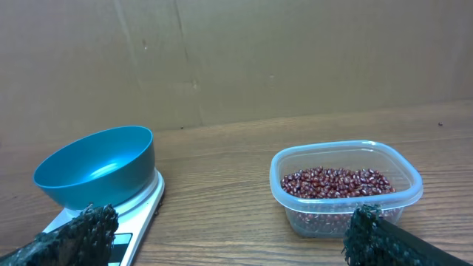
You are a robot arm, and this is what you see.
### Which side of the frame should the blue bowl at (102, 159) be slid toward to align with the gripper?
right

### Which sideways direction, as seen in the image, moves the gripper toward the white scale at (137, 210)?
left

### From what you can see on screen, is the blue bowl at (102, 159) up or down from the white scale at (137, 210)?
up

